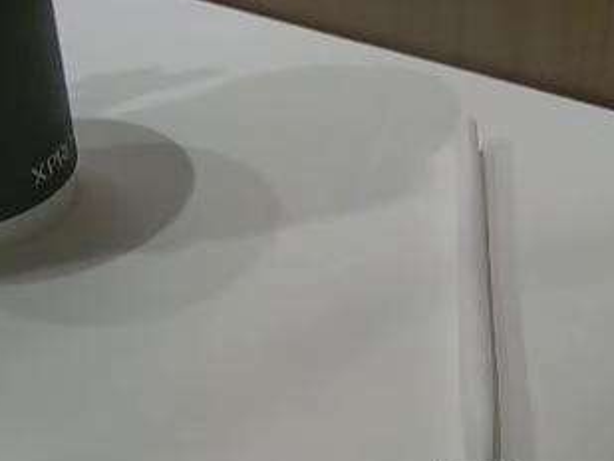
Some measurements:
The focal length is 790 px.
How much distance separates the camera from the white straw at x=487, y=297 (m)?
0.218 m
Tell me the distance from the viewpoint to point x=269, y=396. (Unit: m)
0.202 m
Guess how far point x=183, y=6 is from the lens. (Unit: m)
0.348 m
